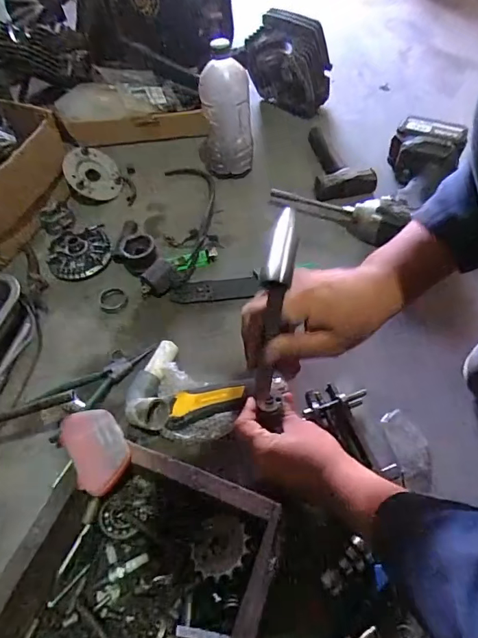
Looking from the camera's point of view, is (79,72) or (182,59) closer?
(79,72)

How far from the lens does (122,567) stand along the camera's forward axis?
1.414ft

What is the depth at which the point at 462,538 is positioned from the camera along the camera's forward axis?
0.28 m

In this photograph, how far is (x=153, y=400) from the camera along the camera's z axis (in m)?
0.51

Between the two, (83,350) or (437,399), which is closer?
(437,399)

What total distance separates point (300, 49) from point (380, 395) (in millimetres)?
665

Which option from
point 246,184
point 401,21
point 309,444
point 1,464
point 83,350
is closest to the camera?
point 309,444

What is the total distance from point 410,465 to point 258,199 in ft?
1.93

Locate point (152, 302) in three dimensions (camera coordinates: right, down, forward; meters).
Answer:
(-0.127, -0.025, 0.643)

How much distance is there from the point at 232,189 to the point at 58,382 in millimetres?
491

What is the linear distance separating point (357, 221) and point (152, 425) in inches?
17.07

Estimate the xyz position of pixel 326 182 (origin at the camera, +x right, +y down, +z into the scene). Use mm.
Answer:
(146, -228, 727)

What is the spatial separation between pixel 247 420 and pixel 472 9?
55.53 inches

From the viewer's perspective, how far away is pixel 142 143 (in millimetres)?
889

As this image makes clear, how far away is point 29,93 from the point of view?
99.0 centimetres

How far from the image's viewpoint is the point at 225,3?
1.05 metres

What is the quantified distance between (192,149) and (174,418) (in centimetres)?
59.9

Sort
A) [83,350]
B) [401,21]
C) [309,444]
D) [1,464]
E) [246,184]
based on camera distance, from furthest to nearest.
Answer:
[401,21] > [246,184] > [83,350] > [1,464] > [309,444]

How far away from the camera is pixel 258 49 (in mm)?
817

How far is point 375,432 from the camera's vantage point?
50.5 cm

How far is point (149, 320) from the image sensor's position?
628mm

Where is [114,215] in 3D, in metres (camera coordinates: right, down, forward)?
(-0.223, -0.186, 0.786)

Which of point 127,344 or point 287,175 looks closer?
point 127,344
